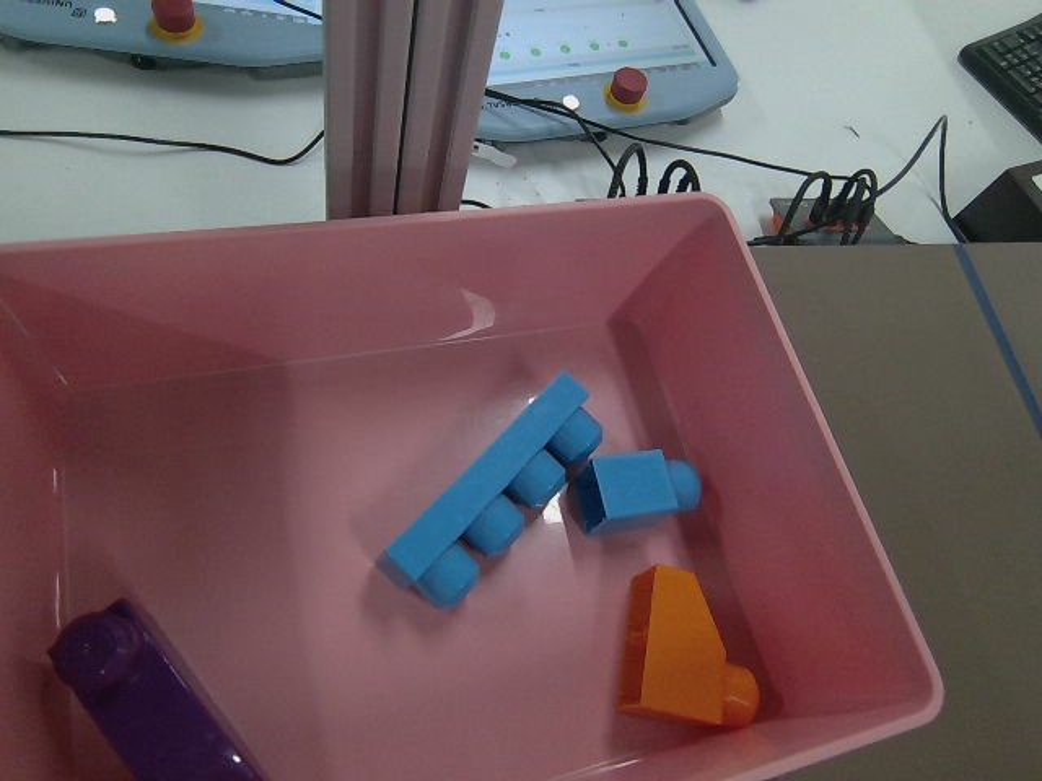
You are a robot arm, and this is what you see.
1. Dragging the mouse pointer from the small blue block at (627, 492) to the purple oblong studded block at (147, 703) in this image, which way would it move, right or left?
left
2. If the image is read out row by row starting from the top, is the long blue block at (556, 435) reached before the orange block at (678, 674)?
yes
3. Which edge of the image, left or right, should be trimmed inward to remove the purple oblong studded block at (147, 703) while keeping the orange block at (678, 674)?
left
